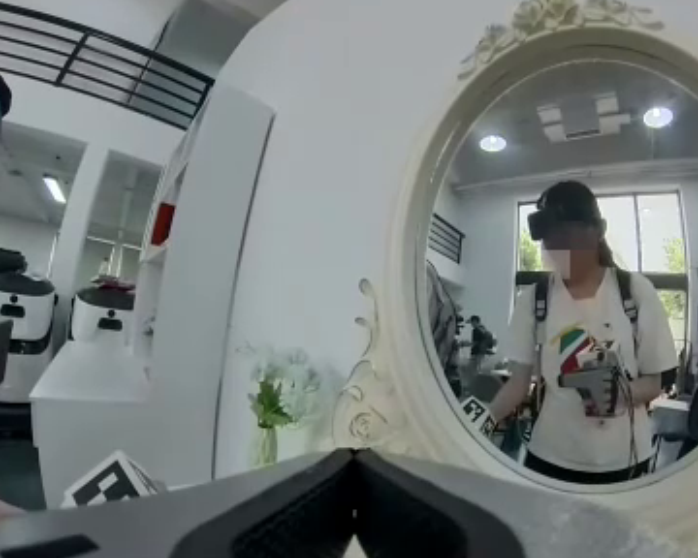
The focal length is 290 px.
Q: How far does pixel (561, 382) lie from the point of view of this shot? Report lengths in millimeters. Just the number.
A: 269
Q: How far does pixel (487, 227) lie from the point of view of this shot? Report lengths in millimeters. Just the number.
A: 383
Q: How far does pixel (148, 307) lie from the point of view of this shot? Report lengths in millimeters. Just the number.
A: 1248
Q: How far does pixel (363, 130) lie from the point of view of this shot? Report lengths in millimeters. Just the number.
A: 608
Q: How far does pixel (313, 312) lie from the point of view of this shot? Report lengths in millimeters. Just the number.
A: 600
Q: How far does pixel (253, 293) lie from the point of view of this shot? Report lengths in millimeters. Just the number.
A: 857
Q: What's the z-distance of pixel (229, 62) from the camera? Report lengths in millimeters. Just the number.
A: 2609
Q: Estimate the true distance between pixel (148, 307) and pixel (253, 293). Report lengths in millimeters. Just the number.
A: 785
